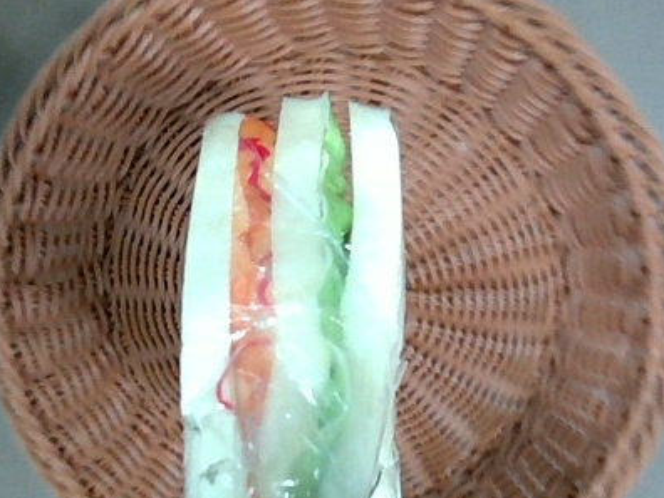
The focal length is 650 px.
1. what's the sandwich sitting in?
The sandwich is in a round brown basket.
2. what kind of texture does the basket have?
It has a woven wicker texture.
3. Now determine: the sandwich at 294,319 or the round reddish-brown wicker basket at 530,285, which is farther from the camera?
the round reddish-brown wicker basket
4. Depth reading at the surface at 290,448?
11.6cm
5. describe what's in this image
A close view from above of a plastic-wrapped sandwich with white bread and orange and green fillings, lying in a round reddish-brown woven basket.
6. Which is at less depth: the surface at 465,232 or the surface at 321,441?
the surface at 321,441
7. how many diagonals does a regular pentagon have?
A regular pentagon has five diagonals.
